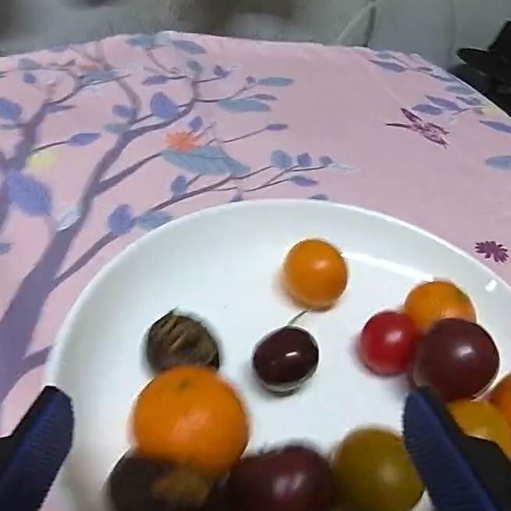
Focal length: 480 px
Operator: Would pushing the dark red plum to the left, as seen from the camera, move it toward the dark cherry at (285, 360)?
(A) no
(B) yes
Robot: B
Operator: If the dark cherry at (285, 360) were shoved sideways into the dark red plum, which side of the dark cherry at (285, 360) would take the hit, left or right, as the camera sees it?
(A) right
(B) left
Robot: A
